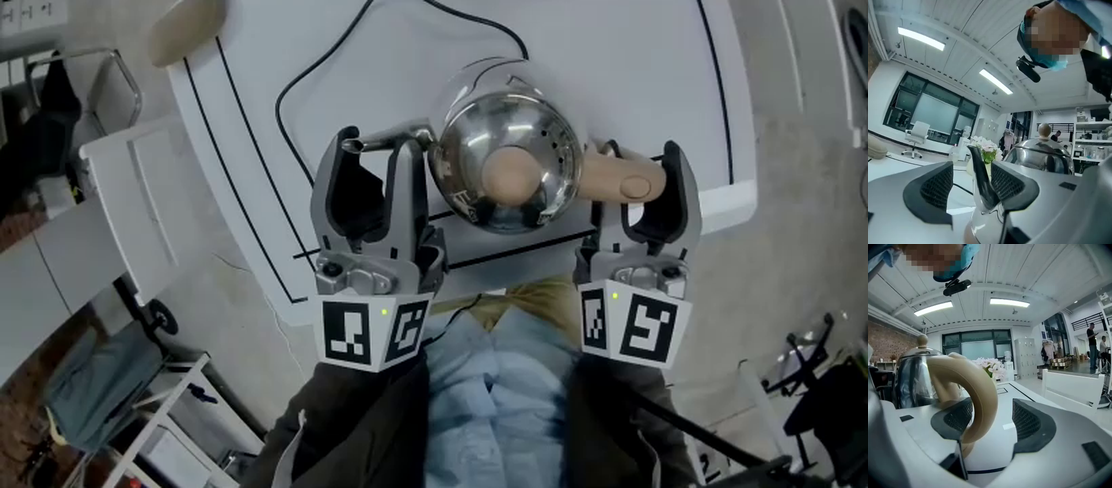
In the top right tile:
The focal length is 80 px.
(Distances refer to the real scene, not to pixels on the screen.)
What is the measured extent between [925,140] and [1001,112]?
3.839 meters

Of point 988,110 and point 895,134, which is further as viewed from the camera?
point 988,110

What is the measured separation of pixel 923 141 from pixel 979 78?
2620 millimetres

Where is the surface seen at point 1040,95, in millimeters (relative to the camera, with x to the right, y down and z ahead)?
(1816, -920, 2773)

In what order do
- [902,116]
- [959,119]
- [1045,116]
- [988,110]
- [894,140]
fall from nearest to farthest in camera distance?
1. [894,140]
2. [902,116]
3. [959,119]
4. [988,110]
5. [1045,116]

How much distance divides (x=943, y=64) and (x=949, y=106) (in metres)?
1.660

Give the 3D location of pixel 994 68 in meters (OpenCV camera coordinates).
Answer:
(0.182, -1.483, 2.119)

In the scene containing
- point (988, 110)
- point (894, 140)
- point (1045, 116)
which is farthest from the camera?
point (1045, 116)

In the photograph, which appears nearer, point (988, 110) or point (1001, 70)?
point (1001, 70)

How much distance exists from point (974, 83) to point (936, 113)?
1896 mm

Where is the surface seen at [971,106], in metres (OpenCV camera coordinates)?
(-0.849, -0.764, 3.892)

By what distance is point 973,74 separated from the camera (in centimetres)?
245.7

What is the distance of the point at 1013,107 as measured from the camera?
4.070m

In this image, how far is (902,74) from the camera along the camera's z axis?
65.64 inches

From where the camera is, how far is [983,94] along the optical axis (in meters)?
3.664

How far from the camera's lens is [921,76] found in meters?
2.277

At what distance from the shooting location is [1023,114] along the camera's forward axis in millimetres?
6638

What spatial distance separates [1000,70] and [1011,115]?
3.774 m

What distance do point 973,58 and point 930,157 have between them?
3.166 meters

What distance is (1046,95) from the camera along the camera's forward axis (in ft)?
8.883

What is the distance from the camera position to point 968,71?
93.30 inches

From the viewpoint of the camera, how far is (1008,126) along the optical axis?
207.65 inches

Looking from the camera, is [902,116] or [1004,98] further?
[1004,98]
